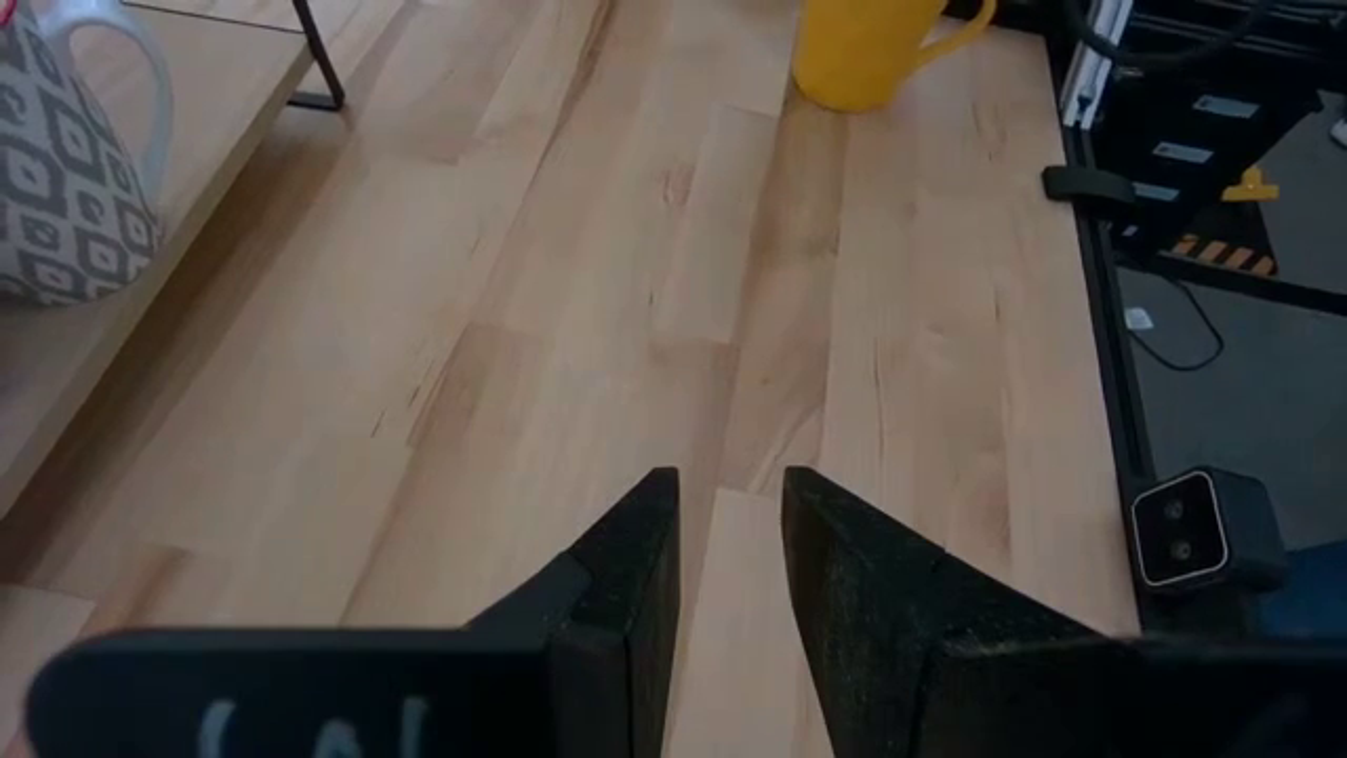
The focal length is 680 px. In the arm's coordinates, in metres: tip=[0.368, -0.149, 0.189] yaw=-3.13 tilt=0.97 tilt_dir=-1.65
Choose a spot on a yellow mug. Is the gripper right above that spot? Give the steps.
Yellow mug: at (863, 34)
Spot straight below the gripper: (640, 713)
Gap right in the image ≈ 0.117 m
Gap up in the image ≈ 0.370 m
Image right, in the arm's axes = (cos(yaw), sin(yaw)) = (cos(-3.13), sin(-3.13)) = (-1.000, -0.012)
Image up, in the arm's axes = (-sin(yaw), cos(yaw)) = (0.012, -1.000)
Move = gap right × image right + gap up × image up = 0.117 × (-1.000, -0.012) + 0.370 × (0.012, -1.000) = (-0.113, -0.371) m
New position = tip + move = (0.368, -0.149) + (-0.113, -0.371) = (0.255, -0.520) m
Distance to move = √((-0.113)² + (-0.371)²) = 0.388 m
Lined up (within 0.02 m)? 0.388 ≥ 0.02, so no
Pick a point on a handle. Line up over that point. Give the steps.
Handle: at (933, 49)
Spot straight below the gripper: (640, 713)
Gap right in the image ≈ 0.171 m
Gap up in the image ≈ 0.386 m
Image right, in the arm's axes = (cos(yaw), sin(yaw)) = (cos(-3.13), sin(-3.13)) = (-1.000, -0.012)
Image up, in the arm's axes = (-sin(yaw), cos(yaw)) = (0.012, -1.000)
Move = gap right × image right + gap up × image up = 0.171 × (-1.000, -0.012) + 0.386 × (0.012, -1.000) = (-0.166, -0.388) m
New position = tip + move = (0.368, -0.149) + (-0.166, -0.388) = (0.202, -0.537) m
Distance to move = √((-0.166)² + (-0.388)²) = 0.422 m
Already lined up (within 0.02 m)? 0.422 ≥ 0.02, so no
